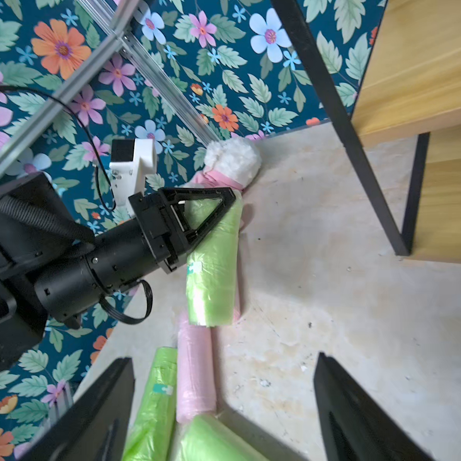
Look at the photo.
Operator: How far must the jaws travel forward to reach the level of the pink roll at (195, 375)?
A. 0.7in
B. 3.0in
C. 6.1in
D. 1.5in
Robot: C
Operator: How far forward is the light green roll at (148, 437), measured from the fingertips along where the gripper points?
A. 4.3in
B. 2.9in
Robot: A
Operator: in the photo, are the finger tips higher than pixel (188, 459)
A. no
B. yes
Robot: B
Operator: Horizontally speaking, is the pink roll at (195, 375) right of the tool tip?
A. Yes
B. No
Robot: B
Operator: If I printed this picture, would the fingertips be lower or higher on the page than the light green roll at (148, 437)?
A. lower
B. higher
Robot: B
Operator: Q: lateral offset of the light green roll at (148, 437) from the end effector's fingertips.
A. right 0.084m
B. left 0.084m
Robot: B
